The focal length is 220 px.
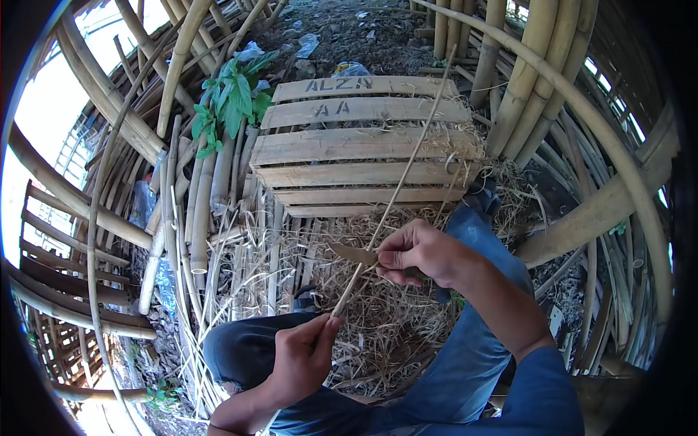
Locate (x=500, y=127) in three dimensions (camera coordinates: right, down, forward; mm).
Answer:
(586, -306, 649)

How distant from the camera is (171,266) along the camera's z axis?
766 millimetres

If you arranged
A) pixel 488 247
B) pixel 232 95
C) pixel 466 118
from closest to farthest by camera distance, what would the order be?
pixel 488 247
pixel 466 118
pixel 232 95

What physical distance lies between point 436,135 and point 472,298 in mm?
398

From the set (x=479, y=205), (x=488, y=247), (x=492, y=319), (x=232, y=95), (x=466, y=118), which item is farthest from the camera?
(x=232, y=95)

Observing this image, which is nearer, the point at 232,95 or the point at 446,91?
the point at 446,91

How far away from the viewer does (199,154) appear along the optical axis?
3.015ft

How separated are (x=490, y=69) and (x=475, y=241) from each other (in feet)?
3.350

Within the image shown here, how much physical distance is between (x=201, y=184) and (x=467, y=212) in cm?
105.5

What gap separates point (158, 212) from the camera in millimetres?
833

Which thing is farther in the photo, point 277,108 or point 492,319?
point 277,108

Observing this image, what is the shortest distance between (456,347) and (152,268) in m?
1.318

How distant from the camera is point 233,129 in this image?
88.6cm

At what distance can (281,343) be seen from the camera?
0.212 metres

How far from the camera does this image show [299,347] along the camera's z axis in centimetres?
20.6

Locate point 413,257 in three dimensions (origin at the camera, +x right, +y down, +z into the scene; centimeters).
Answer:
(7.6, 5.3, 23.5)

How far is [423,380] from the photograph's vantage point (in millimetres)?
345

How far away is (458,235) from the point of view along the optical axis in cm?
55.5

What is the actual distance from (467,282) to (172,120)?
1662 millimetres

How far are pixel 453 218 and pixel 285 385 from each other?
649mm

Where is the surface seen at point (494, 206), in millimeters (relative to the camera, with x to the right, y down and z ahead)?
(512, -7, 642)

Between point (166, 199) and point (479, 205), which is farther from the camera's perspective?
point (166, 199)

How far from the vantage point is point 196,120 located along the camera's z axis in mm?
904
